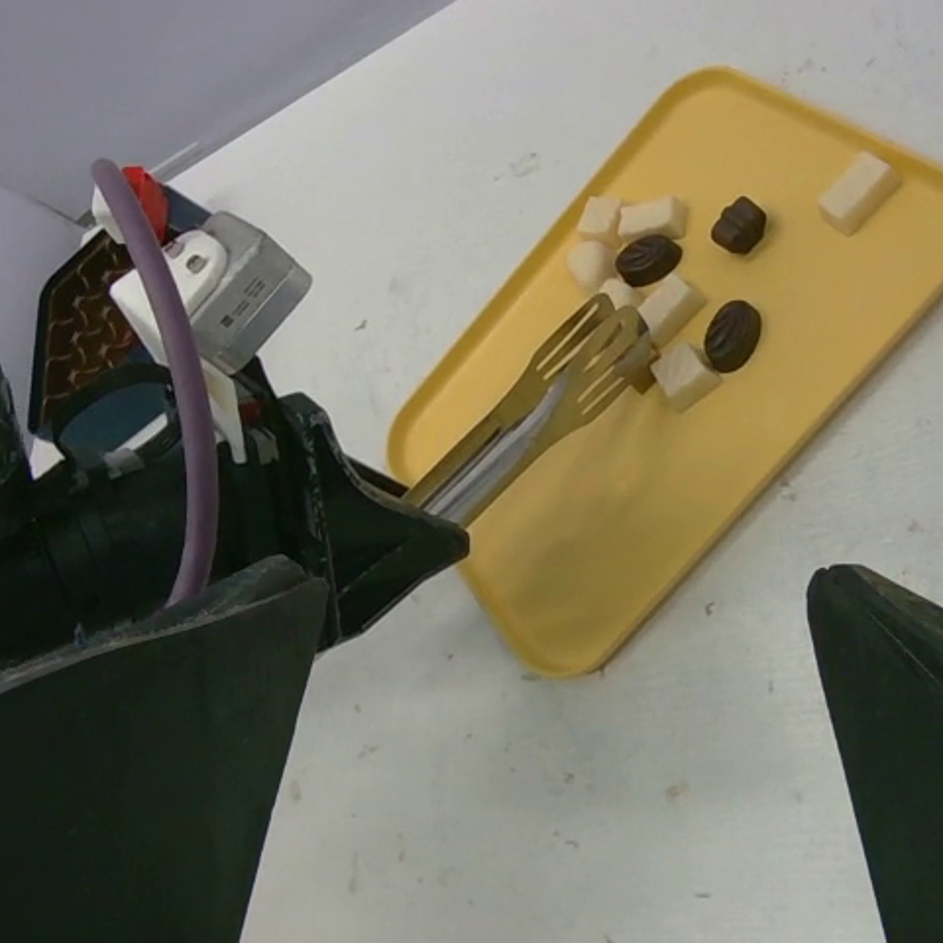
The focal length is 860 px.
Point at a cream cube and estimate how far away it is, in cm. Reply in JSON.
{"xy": [869, 181], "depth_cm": 39.9}
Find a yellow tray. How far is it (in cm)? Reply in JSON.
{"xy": [615, 511], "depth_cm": 43.5}
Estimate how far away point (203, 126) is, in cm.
86.3
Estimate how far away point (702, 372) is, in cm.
42.1
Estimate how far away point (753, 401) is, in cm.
41.1
